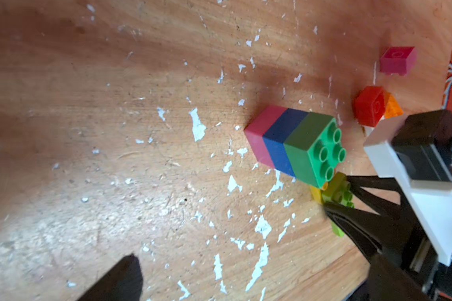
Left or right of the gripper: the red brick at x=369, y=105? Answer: right
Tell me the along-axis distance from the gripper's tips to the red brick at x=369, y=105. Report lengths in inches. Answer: 7.8
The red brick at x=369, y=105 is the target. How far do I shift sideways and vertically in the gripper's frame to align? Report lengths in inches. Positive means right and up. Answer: (4.9, -1.1)
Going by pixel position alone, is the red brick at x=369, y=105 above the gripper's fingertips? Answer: yes
